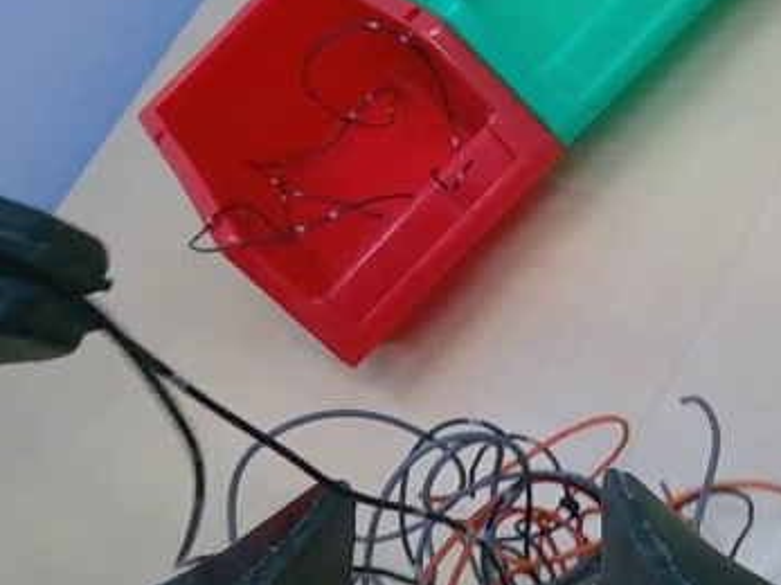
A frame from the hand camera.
Q1. Where does the red bin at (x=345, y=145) sit laterally compared with the fingertips in inches?
A1. Left by 3.0 inches

